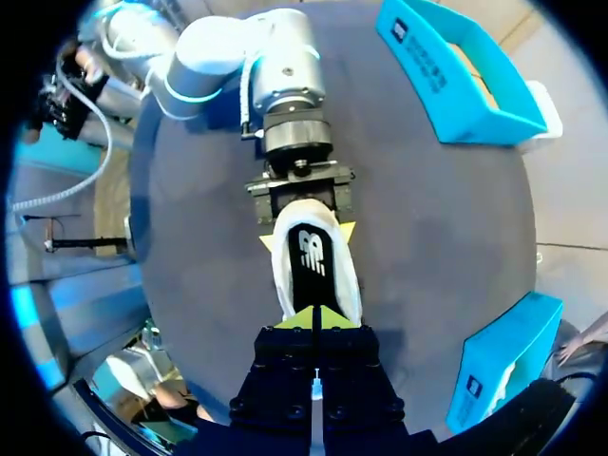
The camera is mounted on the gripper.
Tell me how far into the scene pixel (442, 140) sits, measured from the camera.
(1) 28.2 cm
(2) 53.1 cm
1
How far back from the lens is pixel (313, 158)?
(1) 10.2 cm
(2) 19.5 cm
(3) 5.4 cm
2
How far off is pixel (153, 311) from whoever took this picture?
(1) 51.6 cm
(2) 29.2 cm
2
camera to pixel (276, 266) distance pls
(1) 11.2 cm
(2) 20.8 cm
2
